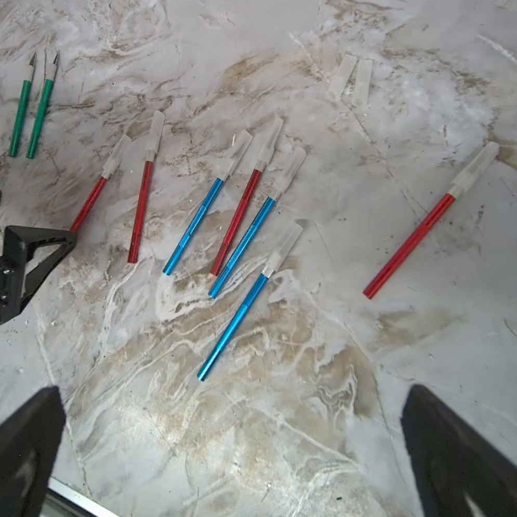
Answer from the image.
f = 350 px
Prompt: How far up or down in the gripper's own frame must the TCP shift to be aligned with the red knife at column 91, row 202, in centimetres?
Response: Down: 6.9 centimetres

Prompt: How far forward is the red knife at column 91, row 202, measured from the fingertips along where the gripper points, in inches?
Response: 10.2 inches

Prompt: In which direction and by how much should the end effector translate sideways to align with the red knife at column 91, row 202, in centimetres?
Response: Left: 14.9 centimetres

